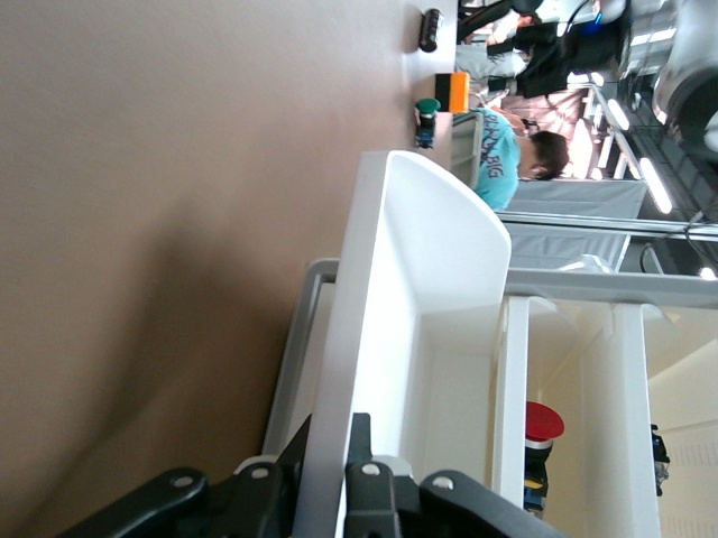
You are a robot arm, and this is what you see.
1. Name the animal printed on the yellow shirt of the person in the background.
The person's shirt is light blue rather than yellow, and the visible print on it is lettering.
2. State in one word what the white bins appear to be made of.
Plastic
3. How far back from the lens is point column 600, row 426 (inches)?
Its depth is about 11.2 inches.
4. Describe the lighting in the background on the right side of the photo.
Bright overhead tube lights
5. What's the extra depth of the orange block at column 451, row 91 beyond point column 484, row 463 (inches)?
By about 23.6 inches.
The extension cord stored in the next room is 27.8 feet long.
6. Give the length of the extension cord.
27.8 feet
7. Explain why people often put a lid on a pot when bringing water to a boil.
A lid traps heat and steam, so the water boils faster and uses less energy.
